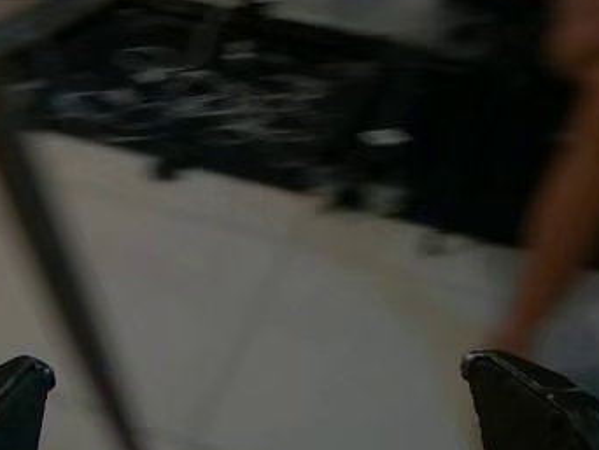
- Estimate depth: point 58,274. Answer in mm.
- 597 millimeters
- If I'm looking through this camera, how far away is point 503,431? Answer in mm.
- 98 millimeters
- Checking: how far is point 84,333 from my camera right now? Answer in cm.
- 64.3 centimeters
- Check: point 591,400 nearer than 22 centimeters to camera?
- yes
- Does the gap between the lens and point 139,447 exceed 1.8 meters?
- no
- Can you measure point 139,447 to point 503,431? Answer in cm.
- 73.3 centimeters
